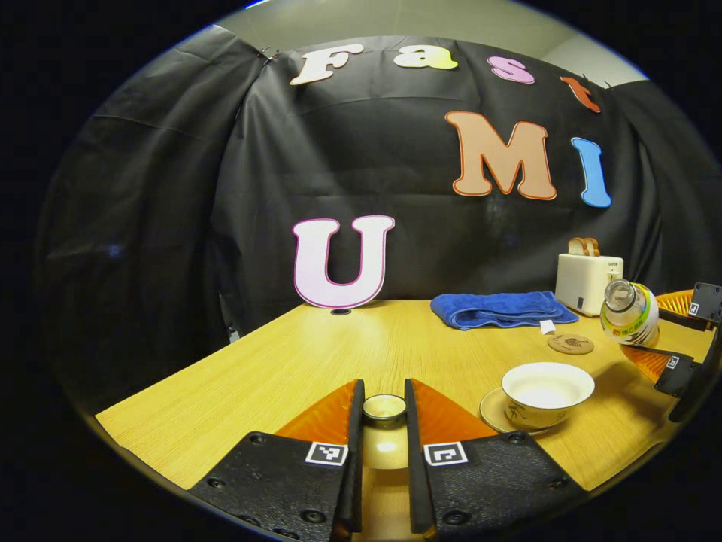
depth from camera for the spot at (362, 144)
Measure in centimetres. 64.6 cm
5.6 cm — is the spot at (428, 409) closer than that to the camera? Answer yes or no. no
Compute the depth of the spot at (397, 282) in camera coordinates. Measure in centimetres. 71.0 cm
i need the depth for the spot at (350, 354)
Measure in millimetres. 358 mm
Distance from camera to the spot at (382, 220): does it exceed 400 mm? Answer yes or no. yes
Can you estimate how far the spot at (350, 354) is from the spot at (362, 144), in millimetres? 654 mm
